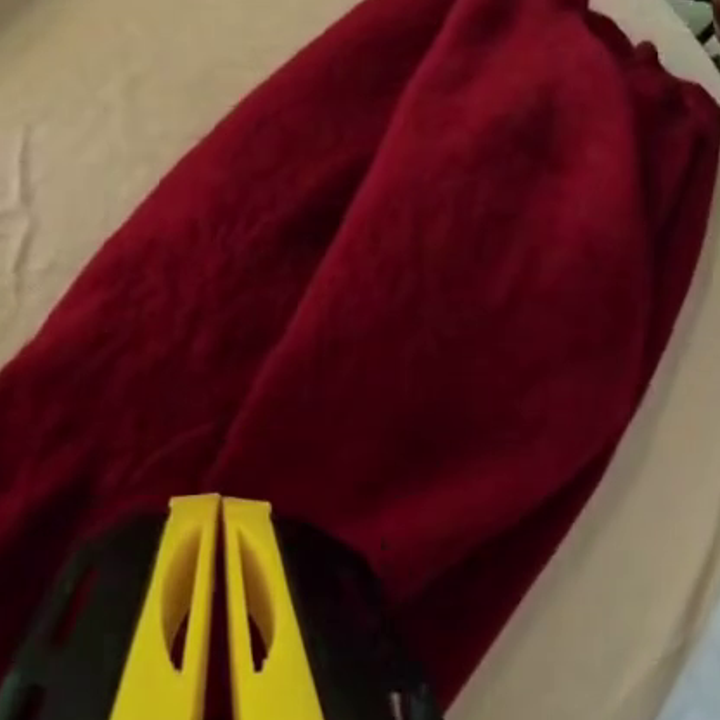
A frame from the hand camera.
- I'd like the distance from the camera to the point at (106, 192).
- Approximately 9.2 in
- I'd like the distance from the camera to the point at (82, 392).
- Approximately 7.1 in
- I'd like the distance from the camera to the point at (629, 397).
- Approximately 10.1 in
